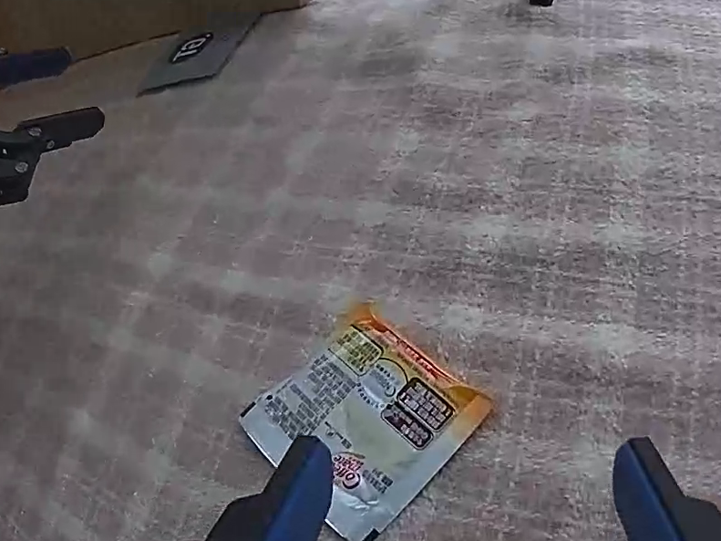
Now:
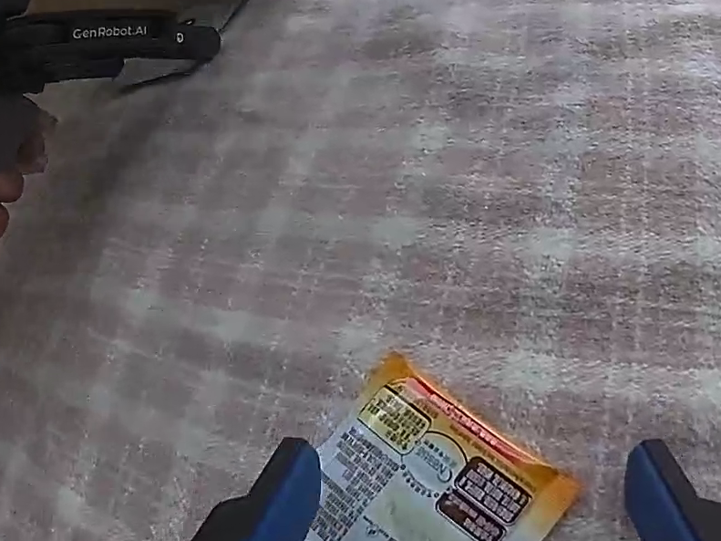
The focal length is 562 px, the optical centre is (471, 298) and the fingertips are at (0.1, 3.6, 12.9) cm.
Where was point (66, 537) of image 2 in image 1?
[75, 450]
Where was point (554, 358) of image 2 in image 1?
[483, 310]
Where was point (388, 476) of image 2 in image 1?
[347, 391]
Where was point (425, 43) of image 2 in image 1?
[409, 65]
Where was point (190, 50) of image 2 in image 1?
[211, 59]
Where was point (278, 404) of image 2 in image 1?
[267, 340]
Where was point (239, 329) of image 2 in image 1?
[240, 284]
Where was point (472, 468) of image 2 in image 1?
[411, 386]
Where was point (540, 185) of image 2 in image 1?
[487, 181]
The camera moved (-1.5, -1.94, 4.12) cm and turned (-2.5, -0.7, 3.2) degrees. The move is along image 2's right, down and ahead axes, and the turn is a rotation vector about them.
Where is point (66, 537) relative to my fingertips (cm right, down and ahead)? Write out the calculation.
Match in image 1: (75, 450)
Lens distortion: too large to triangulate
Estimated depth ≈ 14.2 cm
Right of the camera ≈ -13.8 cm
Down from the camera ≈ 8.2 cm
From the fingertips = (right, down, depth) − fingertips = (-13.8, 8.2, 14.2) − (0.1, 3.6, 12.9) = (-13.9, 4.6, 1.3) cm
Is that point where the fingertips would close? no
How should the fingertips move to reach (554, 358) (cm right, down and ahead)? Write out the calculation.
Match in image 1: (483, 310)
Lens distortion: small
Corrected for the turn = (483, 310) rotated by (2.5, 0.7, -3.2) degrees = (490, 285)
Shift in y = 285 − 358 = -73 px
Pixels from centre = 285 − 298 = -13 px
Depth = (focal length × move down − pixels from centre × move ahead) / shift = (562 × (-1.94) − (-13) × 4.12) / (-73) = (-1090.28 − (-53.56)) / (-73) = -1036.72 / (-73) = 14.2 cm
Right of the camera = (x − centre x) × depth / focal length = (554 − 471) × 14.2 / 562 = 2.1 cm
Down from the camera = (y − centre y) × depth / focal length = (358 − 298) × 14.2 / 562 = 1.5 cm
From the fingertips = (right, down, depth) − fingertips = (2.1, 1.5, 14.2) − (0.1, 3.6, 12.9) = (2.0, -2.1, 1.3) cm
Is that point where the fingertips would close? no
